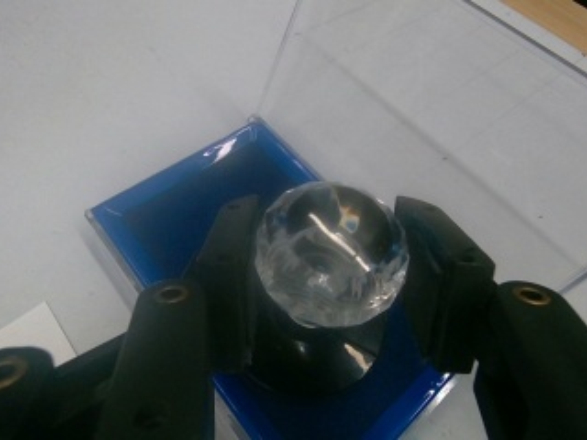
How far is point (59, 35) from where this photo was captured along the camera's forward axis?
0.745 feet

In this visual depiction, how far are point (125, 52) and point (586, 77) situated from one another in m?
0.283

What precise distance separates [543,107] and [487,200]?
8.8 cm

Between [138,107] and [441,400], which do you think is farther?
[138,107]

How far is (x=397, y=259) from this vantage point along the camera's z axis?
0.087 metres

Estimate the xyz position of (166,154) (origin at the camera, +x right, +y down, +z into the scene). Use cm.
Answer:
(-6.1, -3.1, 19.1)

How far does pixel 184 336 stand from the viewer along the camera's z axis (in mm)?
63

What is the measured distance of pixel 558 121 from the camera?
0.228 meters

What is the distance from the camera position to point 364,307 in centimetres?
8.3

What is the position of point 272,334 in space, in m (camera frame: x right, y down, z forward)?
(-0.006, 0.031, 0.108)

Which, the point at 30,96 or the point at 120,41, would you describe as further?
the point at 120,41

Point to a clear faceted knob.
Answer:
[331,252]

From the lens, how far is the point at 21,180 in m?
0.176

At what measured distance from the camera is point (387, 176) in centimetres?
19.6

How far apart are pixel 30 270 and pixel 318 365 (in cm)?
12.2

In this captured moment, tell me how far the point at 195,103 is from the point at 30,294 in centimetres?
11.8

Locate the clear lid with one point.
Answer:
(476,138)

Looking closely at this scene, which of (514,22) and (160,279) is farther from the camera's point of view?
(514,22)

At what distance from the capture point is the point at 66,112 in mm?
199
